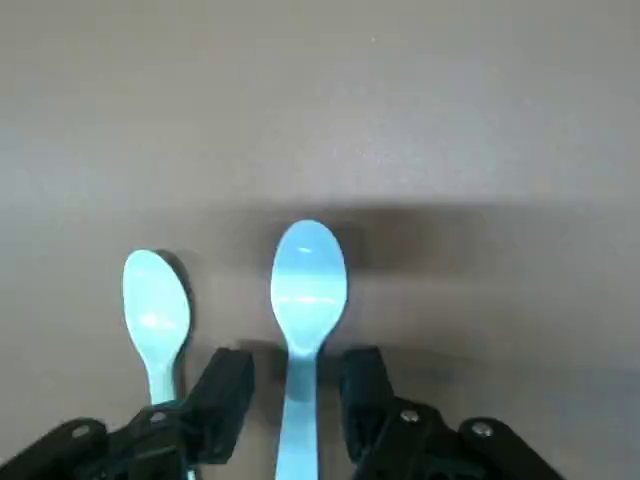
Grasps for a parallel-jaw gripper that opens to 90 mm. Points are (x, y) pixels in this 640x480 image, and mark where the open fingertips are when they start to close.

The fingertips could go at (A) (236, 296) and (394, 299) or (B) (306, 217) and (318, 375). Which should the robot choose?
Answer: A

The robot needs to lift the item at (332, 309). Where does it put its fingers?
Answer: [[250, 308], [380, 304]]

